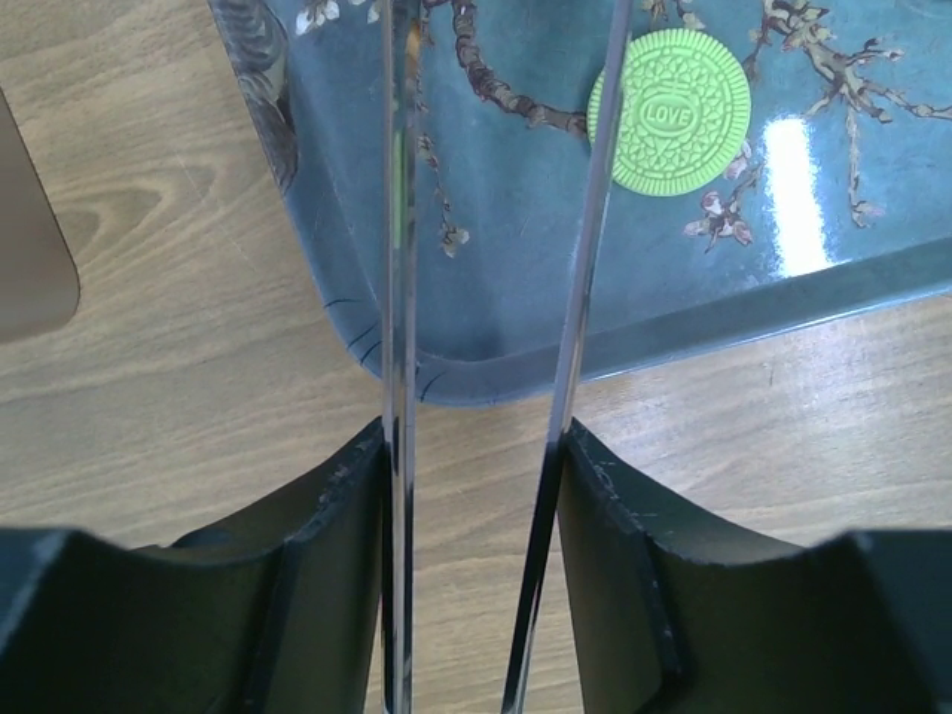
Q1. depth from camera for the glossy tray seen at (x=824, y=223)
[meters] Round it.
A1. 0.17 m

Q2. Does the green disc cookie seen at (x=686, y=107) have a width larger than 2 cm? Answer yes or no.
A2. yes

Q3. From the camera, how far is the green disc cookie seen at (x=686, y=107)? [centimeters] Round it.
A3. 16 cm

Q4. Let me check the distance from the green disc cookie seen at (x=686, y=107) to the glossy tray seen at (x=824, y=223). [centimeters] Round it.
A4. 6 cm

